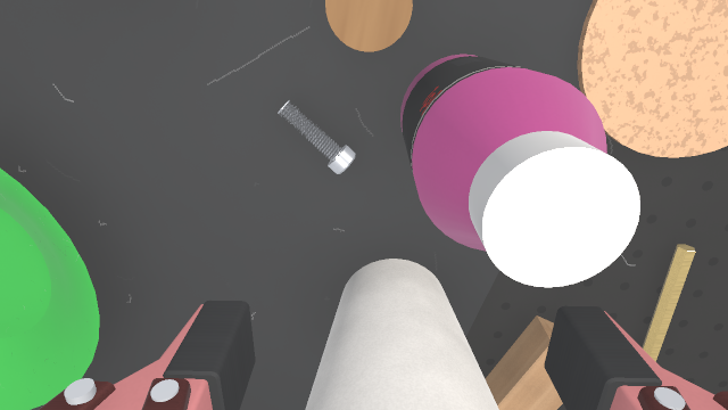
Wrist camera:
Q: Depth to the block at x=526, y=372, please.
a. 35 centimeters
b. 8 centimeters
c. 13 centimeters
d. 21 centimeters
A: d.
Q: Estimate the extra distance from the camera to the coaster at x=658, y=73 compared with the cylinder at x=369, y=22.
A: 3 centimeters
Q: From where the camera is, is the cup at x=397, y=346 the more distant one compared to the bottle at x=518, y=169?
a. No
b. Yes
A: b.
